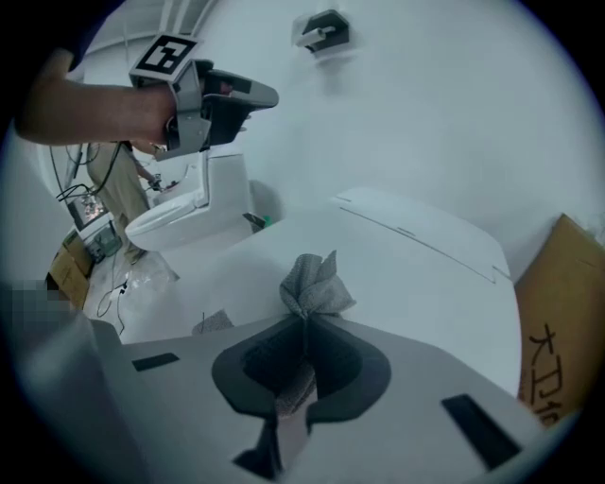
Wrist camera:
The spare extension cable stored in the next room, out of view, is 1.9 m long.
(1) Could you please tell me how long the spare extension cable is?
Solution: The spare extension cable is 1.9 m long.
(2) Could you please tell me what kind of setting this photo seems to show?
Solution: It shows an indoor space with pale walls and a white toilet.
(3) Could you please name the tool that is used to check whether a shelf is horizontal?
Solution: A spirit level
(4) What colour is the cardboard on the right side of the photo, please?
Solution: Brown
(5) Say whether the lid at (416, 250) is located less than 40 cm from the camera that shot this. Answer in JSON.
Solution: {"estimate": true}
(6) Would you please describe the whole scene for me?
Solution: A gripper in the foreground is holding a crumpled grey cloth or piece of paper near a smooth white surface. A person's arm with a gripper device and a square black-and-white marker reaches in from the upper left, with a white toilet and another person behind it. A piece of cardboard with handwritten characters stands on the right.
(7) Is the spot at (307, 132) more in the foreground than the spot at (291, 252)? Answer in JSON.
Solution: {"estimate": false}
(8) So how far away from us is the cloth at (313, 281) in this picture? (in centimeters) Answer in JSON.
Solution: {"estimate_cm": 11.7}
